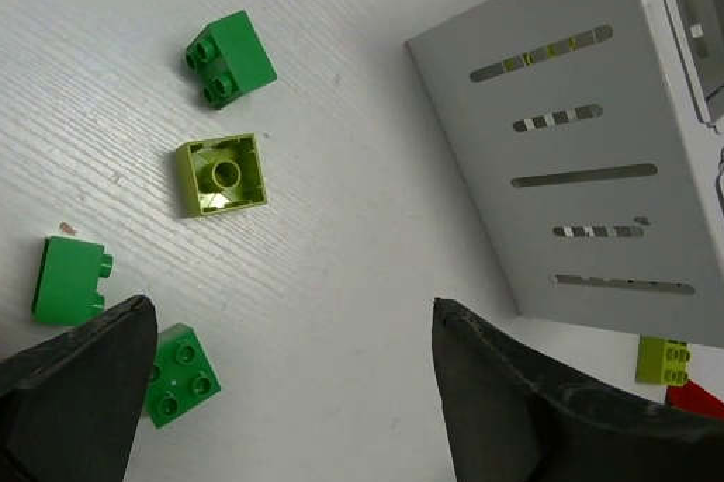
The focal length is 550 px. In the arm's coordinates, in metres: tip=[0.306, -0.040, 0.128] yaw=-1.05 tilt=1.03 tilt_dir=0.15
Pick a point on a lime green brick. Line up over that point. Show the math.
Lime green brick: pixel (664, 359)
Going straight down, the gripper lands at: (167, 294)
Offset right in the image ≈ 0.366 m
Offset up in the image ≈ -0.054 m
Image right, in the arm's axes = (cos(yaw), sin(yaw)) = (cos(-1.05), sin(-1.05)) = (0.498, -0.867)
Image up, in the arm's axes = (-sin(yaw), cos(yaw)) = (0.867, 0.498)
Move = offset right · image right + offset up · image up = 0.366 · (0.498, -0.867) + (-0.054) · (0.867, 0.498) = (0.135, -0.344) m
New position = tip + move = (0.306, -0.040) + (0.135, -0.344) = (0.441, -0.384) m
Distance to move = √(0.135² + (-0.344)²) = 0.370 m
Lined up to begin with (within 0.02 m)? 0.370 ≥ 0.02, so no
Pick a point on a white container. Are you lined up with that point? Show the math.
White container: pixel (600, 94)
Going straight down, the gripper lands at: (167, 294)
Offset right in the image ≈ 0.154 m
Offset up in the image ≈ 0.087 m
Image right, in the arm's axes = (cos(yaw), sin(yaw)) = (cos(-1.05), sin(-1.05)) = (0.498, -0.867)
Image up, in the arm's axes = (-sin(yaw), cos(yaw)) = (0.867, 0.498)
Move = offset right · image right + offset up · image up = 0.154 · (0.498, -0.867) + 0.087 · (0.867, 0.498) = (0.152, -0.090) m
New position = tip + move = (0.306, -0.040) + (0.152, -0.090) = (0.458, -0.130) m
Distance to move = √(0.152² + (-0.090)²) = 0.177 m
Lined up (within 0.02 m)? 0.177 ≥ 0.02, so no
